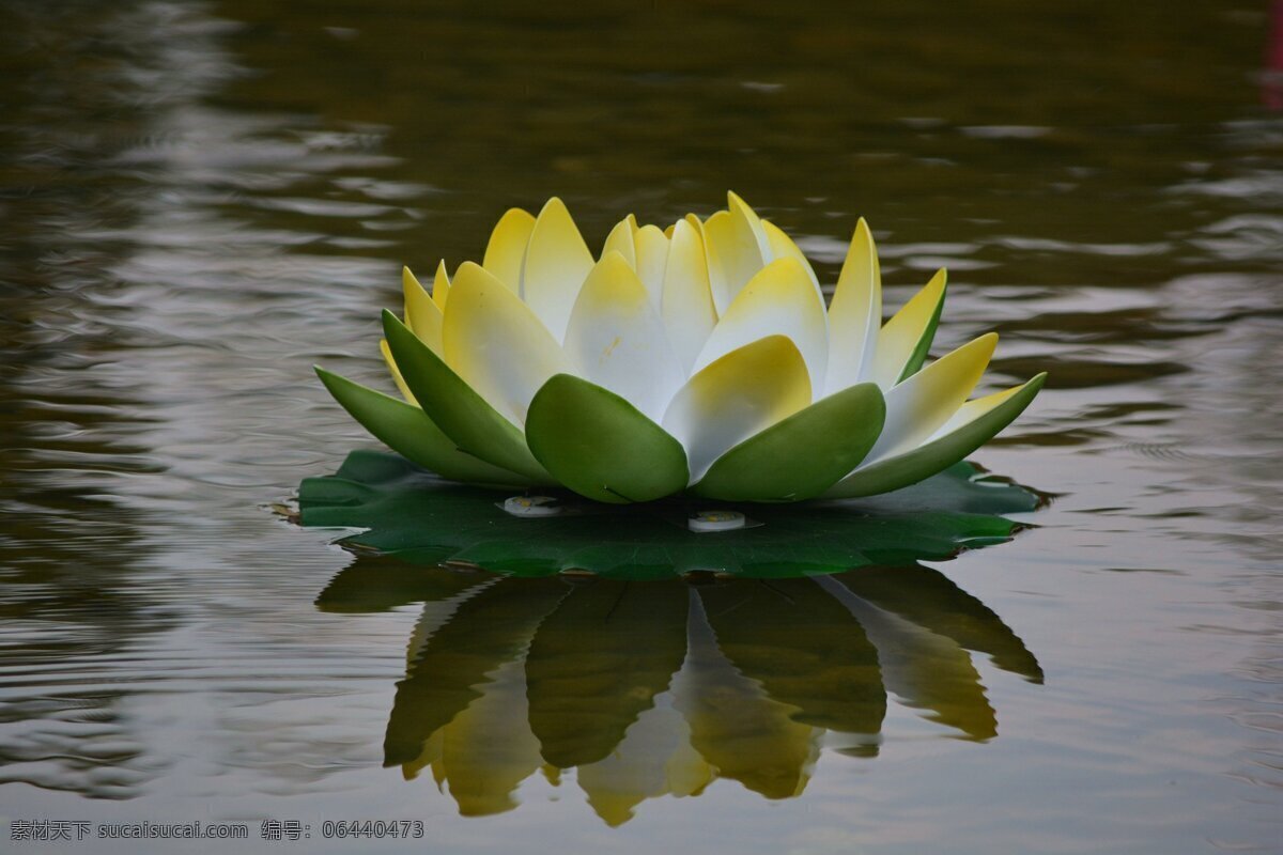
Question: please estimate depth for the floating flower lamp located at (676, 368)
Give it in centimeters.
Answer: 202 cm, roughly.

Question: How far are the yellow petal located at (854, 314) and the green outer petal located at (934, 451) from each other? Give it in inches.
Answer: About 6 in.

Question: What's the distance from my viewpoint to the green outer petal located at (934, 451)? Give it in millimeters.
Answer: I'd say 2065 mm.

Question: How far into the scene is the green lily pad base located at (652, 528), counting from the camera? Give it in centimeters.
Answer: It's 207 cm away.

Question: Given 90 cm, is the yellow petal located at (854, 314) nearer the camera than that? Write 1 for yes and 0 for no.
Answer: 0

